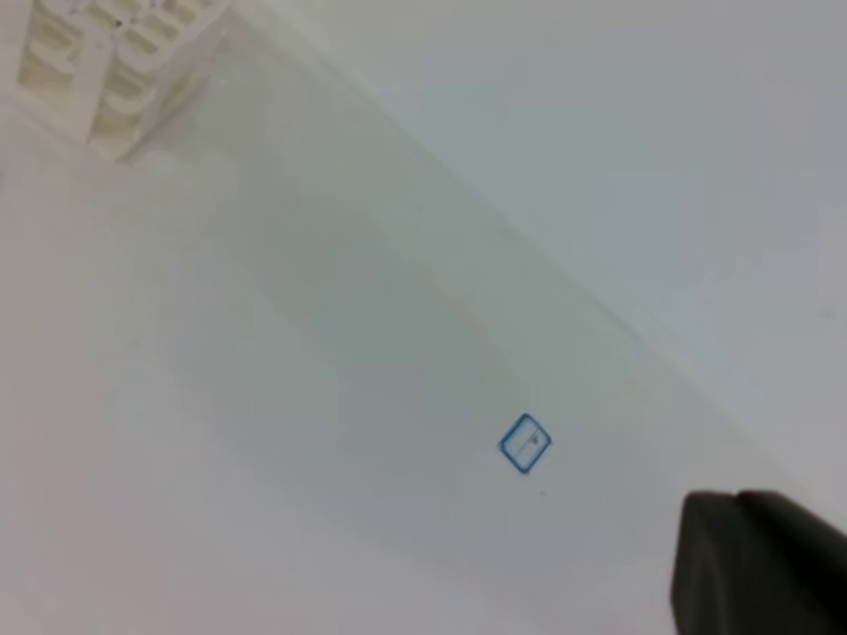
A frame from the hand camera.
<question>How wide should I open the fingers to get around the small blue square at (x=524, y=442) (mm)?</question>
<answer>About 26 mm.</answer>
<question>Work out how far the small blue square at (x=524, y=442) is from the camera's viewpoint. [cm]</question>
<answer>I'd estimate 51.1 cm.</answer>
